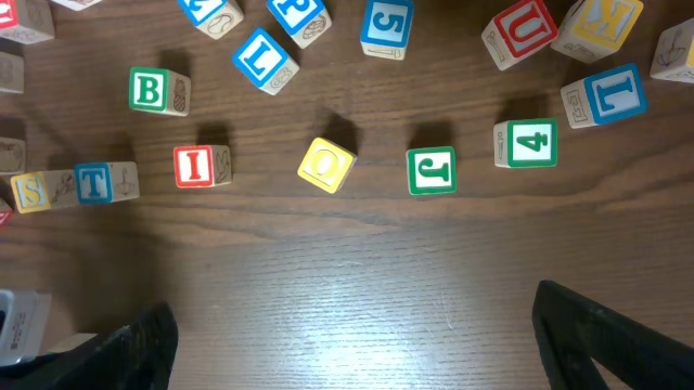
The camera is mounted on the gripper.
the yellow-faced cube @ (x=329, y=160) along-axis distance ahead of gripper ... 15.3 centimeters
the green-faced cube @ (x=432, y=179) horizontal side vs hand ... right
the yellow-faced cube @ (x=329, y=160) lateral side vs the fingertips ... left
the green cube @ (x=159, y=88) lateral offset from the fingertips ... left 13.2 centimeters
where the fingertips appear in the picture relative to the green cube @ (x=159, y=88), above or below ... below
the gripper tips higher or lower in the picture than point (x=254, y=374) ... higher
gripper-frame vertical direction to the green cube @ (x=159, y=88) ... up
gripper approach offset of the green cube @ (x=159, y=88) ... 18.4 centimeters
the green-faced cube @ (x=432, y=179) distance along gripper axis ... 14.1 centimeters
